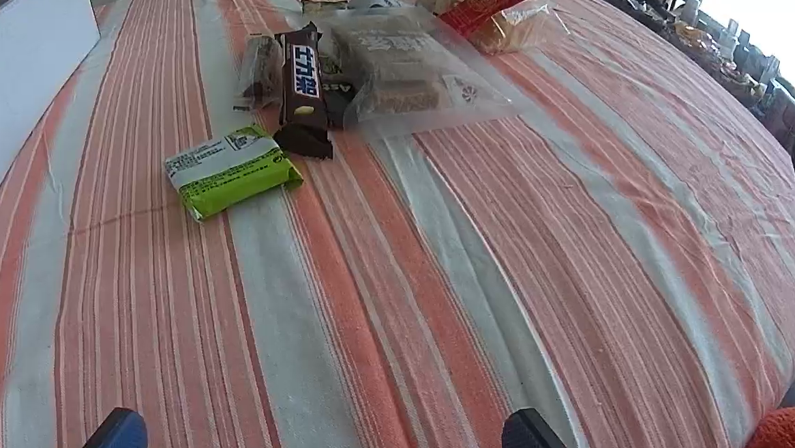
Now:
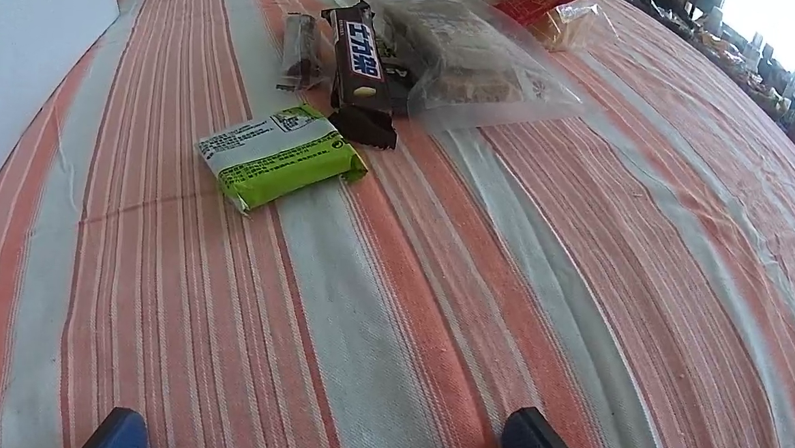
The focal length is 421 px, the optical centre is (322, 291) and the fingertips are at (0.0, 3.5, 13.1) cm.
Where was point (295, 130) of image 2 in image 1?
[244, 148]
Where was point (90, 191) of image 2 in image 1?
[76, 207]
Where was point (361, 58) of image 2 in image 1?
[303, 79]
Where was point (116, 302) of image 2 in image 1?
[98, 299]
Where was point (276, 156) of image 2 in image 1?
[226, 172]
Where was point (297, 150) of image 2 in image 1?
[244, 166]
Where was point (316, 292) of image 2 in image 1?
[256, 284]
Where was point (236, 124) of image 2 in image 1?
[198, 144]
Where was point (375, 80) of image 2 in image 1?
[314, 99]
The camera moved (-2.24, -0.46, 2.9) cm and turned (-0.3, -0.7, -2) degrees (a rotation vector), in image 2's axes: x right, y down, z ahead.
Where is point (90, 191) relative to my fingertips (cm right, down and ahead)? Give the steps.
Same point in image 1: (76, 207)
Lens distortion: too large to triangulate
Depth: about 16.9 cm
Right of the camera: about -10.7 cm
Down from the camera: about -4.6 cm
Offset = (right, down, depth) - fingertips = (-10.7, -4.6, 16.9) - (0.0, 3.5, 13.1) = (-10.7, -8.1, 3.8) cm
Would the fingertips close on that exact spot? no
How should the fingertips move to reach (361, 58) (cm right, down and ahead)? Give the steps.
Same point in image 1: (303, 79)
Lens distortion: too large to triangulate
Depth: about 18.0 cm
Right of the camera: about 1.9 cm
Down from the camera: about -11.2 cm
Offset = (right, down, depth) - fingertips = (1.9, -11.2, 18.0) - (0.0, 3.5, 13.1) = (1.9, -14.7, 4.9) cm
Would the fingertips close on that exact spot? no
